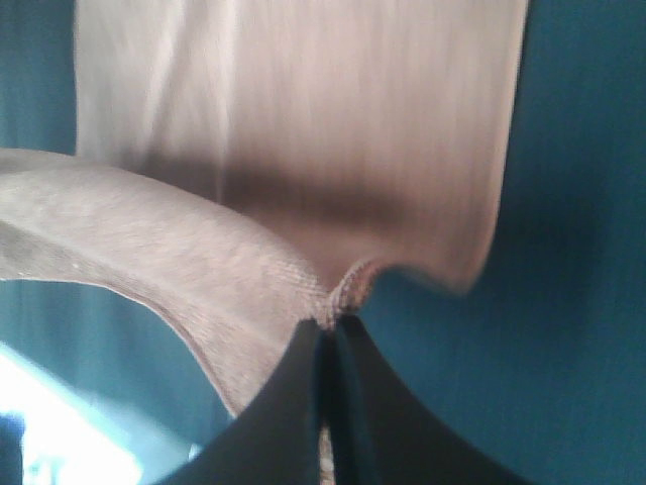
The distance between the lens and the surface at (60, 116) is 373 millimeters.
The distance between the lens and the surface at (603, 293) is 198 millimeters.
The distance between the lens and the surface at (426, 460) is 65 millimeters.
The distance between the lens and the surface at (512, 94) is 203 millimeters.
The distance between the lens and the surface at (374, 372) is 90 millimeters.
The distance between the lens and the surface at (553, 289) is 207 millimeters.
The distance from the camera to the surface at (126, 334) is 371 millimeters.
